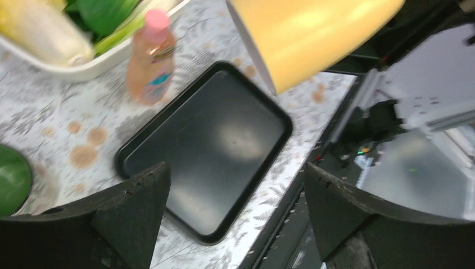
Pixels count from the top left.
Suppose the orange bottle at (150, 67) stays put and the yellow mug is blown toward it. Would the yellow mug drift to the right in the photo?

No.

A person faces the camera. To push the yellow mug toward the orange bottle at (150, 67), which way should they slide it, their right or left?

Right.

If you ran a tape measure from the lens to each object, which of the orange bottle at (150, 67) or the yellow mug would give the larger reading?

The orange bottle.

